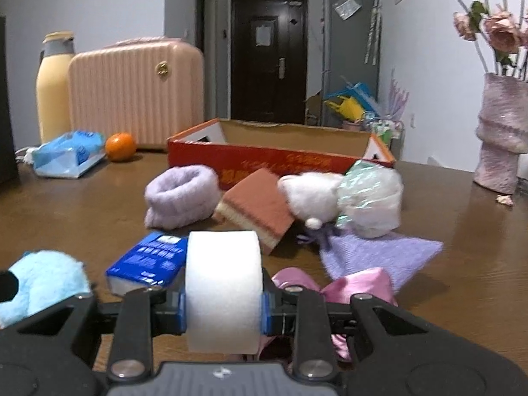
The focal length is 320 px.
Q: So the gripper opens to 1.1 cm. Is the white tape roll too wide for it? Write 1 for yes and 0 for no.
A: 1
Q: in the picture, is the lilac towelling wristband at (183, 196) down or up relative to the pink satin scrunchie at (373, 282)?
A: Up
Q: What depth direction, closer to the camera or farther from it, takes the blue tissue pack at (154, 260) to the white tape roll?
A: Closer
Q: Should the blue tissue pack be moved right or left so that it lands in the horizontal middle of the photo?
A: Right
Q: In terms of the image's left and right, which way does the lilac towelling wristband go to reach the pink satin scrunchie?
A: Right
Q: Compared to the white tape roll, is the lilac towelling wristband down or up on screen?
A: Up
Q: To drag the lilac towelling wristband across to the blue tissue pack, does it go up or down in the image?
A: Down
